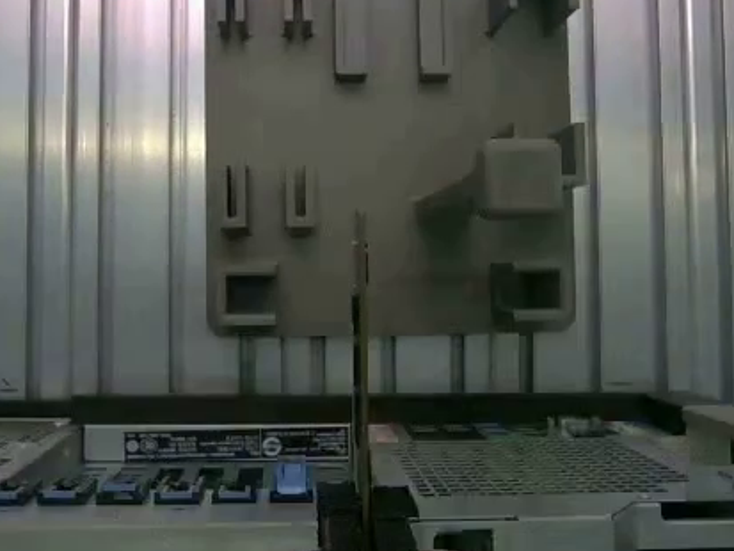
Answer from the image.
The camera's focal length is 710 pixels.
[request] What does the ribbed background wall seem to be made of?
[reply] It seems to be made of shiny metal.
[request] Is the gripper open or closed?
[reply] Looks closed on something thin
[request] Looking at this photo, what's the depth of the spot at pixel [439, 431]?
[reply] About 14.5 inches.
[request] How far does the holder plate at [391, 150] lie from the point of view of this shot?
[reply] About 15.5 inches.
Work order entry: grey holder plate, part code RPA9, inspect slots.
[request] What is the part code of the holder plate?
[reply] The part code is RPA9.
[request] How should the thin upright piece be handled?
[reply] Hold it gently by its edges and avoid bending it.
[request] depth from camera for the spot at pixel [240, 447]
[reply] About 14.7 inches.
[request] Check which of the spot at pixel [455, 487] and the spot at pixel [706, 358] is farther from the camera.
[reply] The spot at pixel [706, 358].
